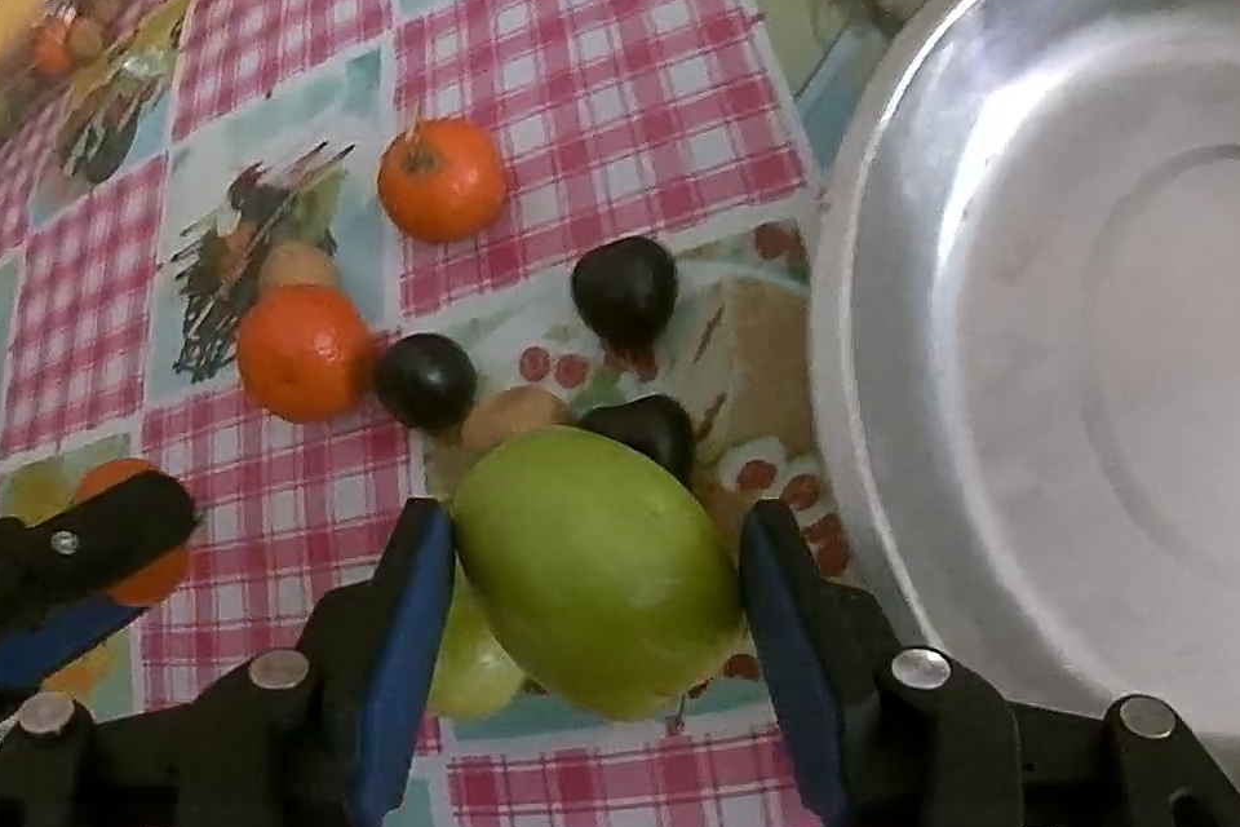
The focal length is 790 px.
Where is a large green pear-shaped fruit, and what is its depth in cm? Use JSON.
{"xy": [596, 562], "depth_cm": 11.0}
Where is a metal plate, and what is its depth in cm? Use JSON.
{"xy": [1213, 341], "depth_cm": 14.4}
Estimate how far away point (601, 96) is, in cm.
23.2
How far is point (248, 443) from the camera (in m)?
0.238
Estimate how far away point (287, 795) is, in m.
0.063
